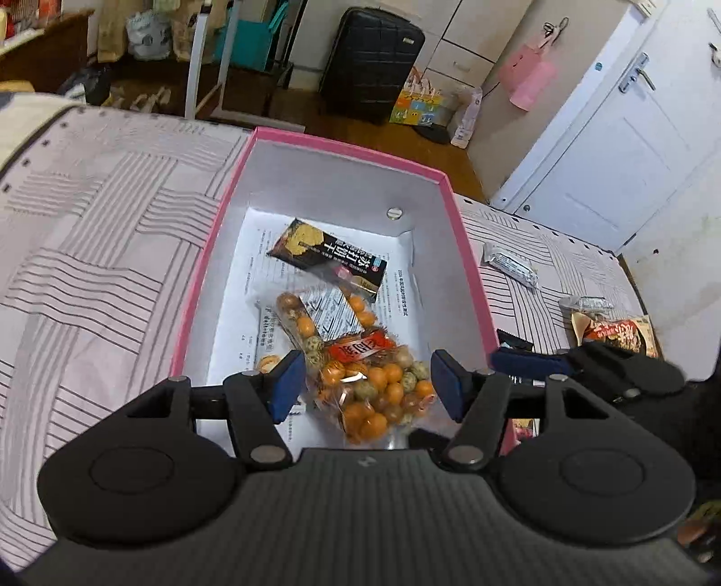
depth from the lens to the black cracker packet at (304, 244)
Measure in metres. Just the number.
0.346

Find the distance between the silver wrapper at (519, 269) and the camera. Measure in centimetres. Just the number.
43.6

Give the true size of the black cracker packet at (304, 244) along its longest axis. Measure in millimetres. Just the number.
116

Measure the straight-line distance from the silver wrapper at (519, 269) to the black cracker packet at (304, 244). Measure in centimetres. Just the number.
29.4

